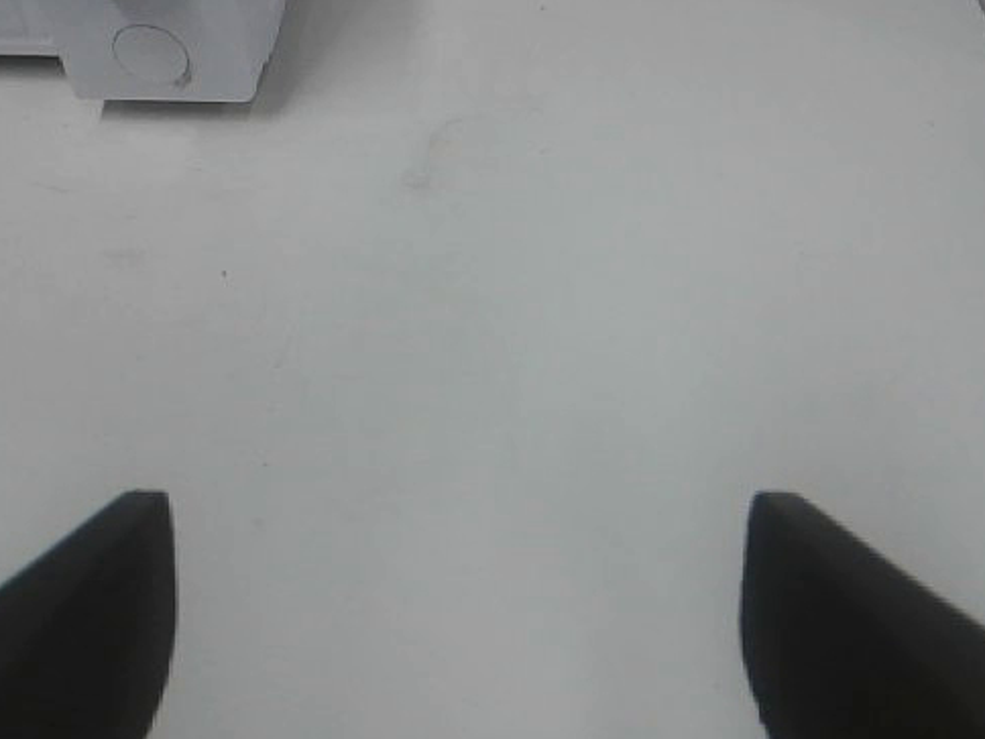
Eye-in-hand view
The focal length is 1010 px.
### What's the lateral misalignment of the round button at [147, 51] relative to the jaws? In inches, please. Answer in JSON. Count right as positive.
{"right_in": -5.6}

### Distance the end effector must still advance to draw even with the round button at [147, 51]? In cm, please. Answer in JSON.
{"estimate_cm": 40.5}

